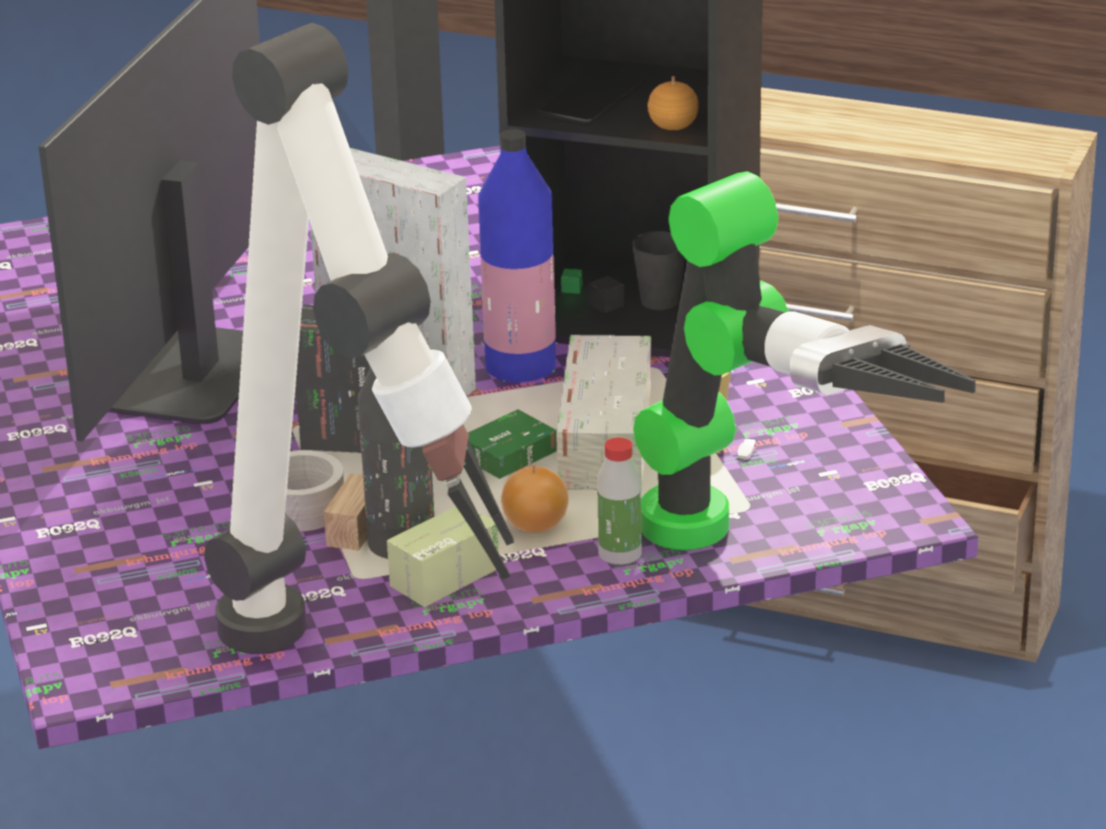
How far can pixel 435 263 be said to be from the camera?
3.262 m

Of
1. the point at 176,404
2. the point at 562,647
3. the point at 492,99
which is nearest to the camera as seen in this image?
the point at 176,404

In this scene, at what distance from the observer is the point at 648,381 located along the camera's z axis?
3316 mm

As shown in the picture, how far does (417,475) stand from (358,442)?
25.3 centimetres

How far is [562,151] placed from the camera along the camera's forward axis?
11.820ft

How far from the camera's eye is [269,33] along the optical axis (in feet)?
22.419

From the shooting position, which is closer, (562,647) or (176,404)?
(176,404)

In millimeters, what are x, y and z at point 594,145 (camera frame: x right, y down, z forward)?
(53, -346, 3595)

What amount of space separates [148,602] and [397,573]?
0.271 meters

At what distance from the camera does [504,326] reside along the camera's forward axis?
11.071 ft

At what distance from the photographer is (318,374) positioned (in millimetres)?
3225

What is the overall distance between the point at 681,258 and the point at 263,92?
1.069 meters

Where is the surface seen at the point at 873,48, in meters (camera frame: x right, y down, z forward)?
(0.736, -0.842, 6.414)

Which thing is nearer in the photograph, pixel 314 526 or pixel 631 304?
pixel 314 526

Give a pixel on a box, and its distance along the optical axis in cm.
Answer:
(600, 403), 320.5 cm

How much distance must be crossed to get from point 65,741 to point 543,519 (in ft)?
1.909

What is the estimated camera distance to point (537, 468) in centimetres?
310.1

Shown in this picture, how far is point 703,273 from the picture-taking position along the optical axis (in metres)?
2.881
